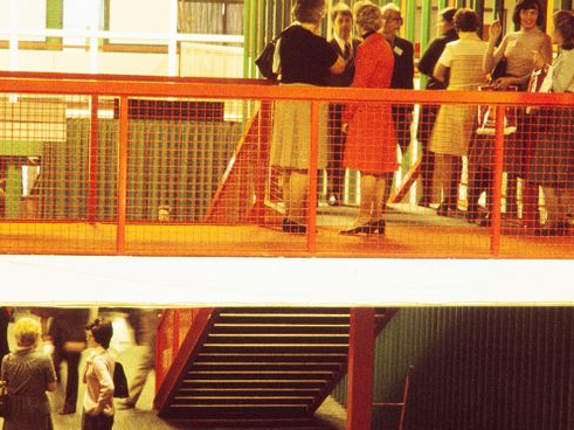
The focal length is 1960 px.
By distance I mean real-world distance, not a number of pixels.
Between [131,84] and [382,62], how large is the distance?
2.03 meters

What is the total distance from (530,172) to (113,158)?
13.4 metres

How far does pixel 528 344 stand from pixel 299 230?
9645 mm

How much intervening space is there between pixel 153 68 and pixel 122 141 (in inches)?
833

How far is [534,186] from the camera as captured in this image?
12.5 meters

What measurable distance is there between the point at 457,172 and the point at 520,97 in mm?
2778

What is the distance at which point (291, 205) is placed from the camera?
11.7 meters

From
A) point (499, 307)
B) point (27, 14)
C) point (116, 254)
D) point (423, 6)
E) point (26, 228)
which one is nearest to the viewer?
point (116, 254)

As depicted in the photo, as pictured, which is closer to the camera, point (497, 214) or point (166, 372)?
point (497, 214)

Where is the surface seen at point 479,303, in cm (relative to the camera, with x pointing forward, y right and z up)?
(1075, 106, -48)

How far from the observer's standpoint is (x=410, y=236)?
479 inches

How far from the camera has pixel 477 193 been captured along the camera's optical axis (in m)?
14.5

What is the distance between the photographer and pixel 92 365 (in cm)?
1547

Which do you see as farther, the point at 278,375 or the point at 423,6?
the point at 278,375

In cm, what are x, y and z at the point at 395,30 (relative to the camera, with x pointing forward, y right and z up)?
(1236, 69, 116)

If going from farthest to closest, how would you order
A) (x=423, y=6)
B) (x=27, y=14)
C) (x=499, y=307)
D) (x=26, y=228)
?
(x=27, y=14) → (x=499, y=307) → (x=423, y=6) → (x=26, y=228)

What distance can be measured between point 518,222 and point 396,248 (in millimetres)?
2475

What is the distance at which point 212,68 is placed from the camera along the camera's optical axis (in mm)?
30436

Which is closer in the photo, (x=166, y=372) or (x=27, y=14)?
(x=166, y=372)

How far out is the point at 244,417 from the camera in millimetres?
24831

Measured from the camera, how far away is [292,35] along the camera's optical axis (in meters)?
11.0

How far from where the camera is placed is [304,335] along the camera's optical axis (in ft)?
69.3

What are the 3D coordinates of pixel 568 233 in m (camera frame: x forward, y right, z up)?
(12.34, 1.77, -0.11)
